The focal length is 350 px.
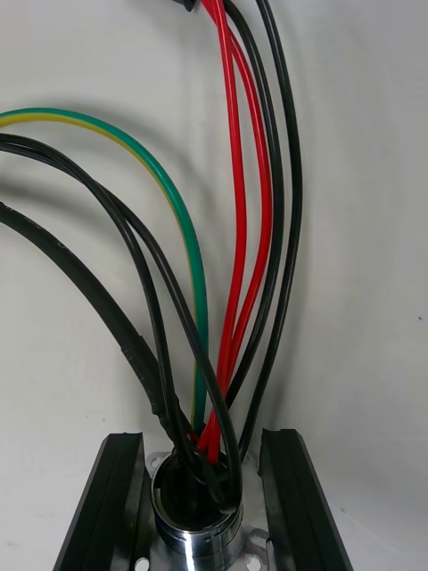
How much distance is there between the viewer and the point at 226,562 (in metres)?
0.082

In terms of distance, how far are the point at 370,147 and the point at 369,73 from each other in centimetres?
1.6

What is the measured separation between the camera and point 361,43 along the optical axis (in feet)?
0.252

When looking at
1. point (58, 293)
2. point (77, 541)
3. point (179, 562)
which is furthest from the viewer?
point (58, 293)

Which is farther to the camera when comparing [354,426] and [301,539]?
[354,426]

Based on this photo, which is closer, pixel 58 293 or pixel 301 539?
pixel 301 539

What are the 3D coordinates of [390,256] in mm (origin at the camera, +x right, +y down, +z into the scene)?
(42, -6, 81)

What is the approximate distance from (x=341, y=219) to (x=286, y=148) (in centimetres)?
2.2

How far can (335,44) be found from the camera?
0.078m

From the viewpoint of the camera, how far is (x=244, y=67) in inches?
3.23

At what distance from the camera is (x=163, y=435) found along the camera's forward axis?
0.103m

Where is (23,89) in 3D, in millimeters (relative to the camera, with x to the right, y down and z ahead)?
(-54, -56, 99)

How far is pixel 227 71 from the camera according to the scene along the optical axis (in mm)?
81

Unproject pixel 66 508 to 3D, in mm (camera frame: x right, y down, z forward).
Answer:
(-48, 75, 115)

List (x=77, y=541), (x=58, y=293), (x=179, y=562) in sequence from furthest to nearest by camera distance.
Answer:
(x=58, y=293), (x=179, y=562), (x=77, y=541)

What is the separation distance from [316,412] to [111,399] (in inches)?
2.33

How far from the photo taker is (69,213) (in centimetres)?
10.2

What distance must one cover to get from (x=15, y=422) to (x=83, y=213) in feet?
0.243

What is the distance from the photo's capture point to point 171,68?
8.8cm

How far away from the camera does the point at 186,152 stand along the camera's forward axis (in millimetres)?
90

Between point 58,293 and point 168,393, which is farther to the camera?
point 58,293

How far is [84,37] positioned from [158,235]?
0.057 metres
